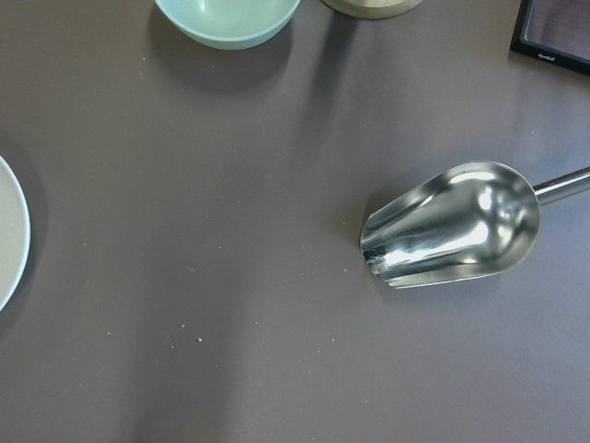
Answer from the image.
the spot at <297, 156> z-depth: 40 centimetres
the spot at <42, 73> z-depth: 39 centimetres
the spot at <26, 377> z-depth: 37 centimetres
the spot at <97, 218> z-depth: 39 centimetres
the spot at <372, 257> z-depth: 39 centimetres
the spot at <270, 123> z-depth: 40 centimetres
